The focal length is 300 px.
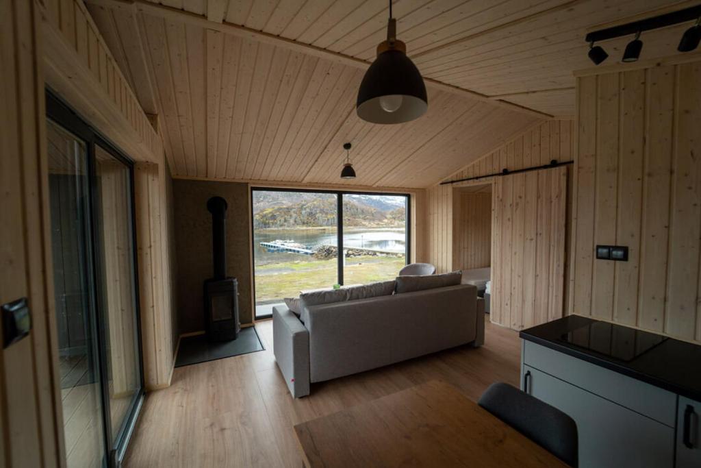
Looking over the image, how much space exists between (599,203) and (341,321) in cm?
229

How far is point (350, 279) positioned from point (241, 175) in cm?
279

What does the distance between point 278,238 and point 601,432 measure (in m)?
4.57

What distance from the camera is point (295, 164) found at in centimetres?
443

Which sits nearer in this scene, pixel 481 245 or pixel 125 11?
pixel 125 11

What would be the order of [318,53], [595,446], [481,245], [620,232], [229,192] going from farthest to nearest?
[481,245], [229,192], [318,53], [620,232], [595,446]

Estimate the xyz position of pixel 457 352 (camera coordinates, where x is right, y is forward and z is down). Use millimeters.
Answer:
(1323, 3676, 1462)

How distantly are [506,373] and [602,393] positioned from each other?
1863 mm

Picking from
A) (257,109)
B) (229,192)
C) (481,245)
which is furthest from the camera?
(481,245)

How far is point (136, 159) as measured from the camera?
2.61 meters

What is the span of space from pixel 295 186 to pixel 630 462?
15.6 ft

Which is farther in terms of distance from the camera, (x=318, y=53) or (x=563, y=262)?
(x=563, y=262)

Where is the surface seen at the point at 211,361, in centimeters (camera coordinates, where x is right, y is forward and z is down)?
(-163, 351, 150)

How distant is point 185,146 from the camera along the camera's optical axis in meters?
3.60

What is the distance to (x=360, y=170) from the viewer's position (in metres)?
4.98

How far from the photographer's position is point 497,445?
42.3 inches

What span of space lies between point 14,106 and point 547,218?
16.1 ft

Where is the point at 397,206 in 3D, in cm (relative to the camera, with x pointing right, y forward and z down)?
(100, 638, -59)

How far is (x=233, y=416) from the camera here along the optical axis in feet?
8.20

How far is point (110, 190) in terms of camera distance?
7.11ft

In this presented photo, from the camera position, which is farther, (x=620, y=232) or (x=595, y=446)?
(x=620, y=232)

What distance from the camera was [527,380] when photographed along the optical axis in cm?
180

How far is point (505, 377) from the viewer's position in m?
3.08
